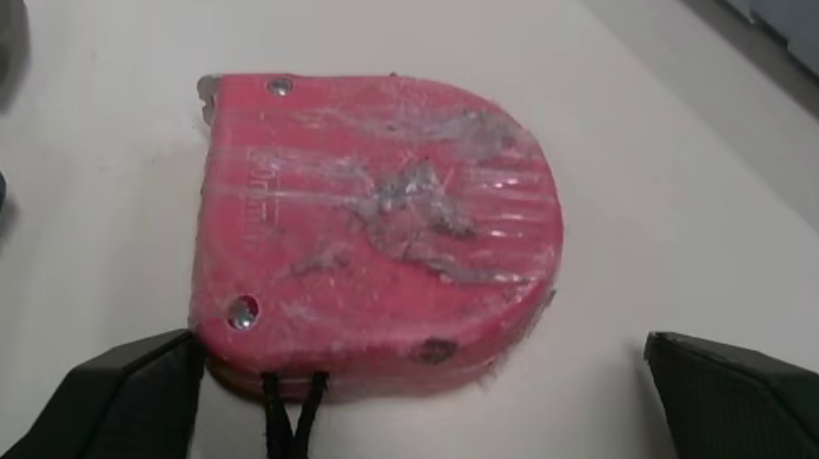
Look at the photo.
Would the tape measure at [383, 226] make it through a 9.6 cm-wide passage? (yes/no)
Yes.

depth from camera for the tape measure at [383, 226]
Approximately 9.8 cm.

